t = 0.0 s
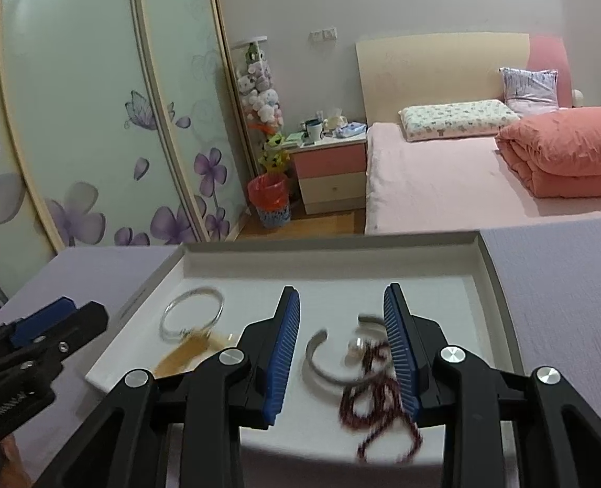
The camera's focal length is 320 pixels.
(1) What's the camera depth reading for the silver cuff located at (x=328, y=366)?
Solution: 22.1 centimetres.
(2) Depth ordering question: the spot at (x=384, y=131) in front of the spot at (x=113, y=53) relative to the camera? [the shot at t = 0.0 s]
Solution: No.
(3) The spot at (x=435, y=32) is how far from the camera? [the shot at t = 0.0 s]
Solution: 155.3 centimetres.
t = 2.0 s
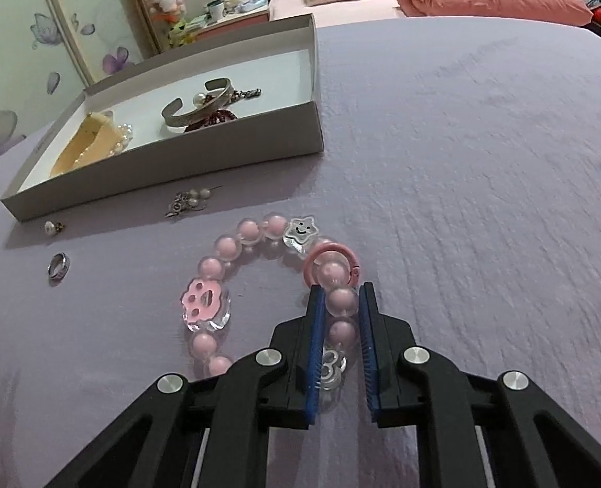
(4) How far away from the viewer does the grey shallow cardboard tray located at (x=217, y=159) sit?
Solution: 18.7 centimetres.
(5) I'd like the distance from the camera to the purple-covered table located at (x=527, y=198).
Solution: 13.4 centimetres.
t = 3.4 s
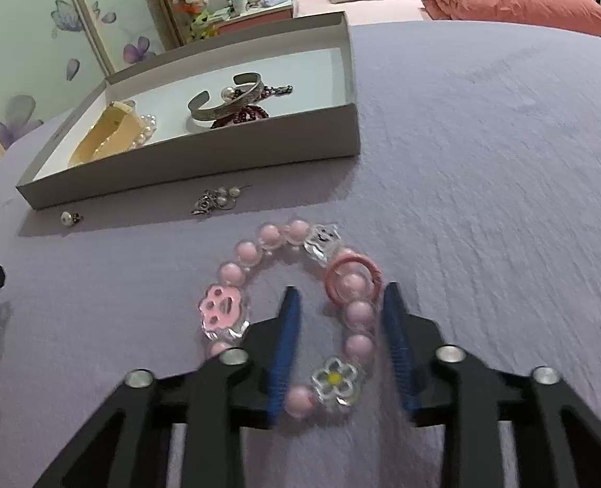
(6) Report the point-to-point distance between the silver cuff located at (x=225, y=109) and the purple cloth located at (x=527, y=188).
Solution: 21.0 centimetres.
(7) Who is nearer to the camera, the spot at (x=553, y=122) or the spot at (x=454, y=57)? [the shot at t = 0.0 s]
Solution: The spot at (x=553, y=122).
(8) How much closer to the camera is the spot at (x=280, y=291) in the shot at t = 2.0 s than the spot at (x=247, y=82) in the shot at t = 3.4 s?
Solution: 12.2 centimetres.
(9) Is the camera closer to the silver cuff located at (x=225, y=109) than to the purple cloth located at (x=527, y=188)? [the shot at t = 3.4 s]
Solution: No.
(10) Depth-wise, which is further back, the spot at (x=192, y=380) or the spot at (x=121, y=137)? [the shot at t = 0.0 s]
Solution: The spot at (x=121, y=137).
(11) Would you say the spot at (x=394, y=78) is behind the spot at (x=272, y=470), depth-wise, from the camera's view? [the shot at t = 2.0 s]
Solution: Yes.
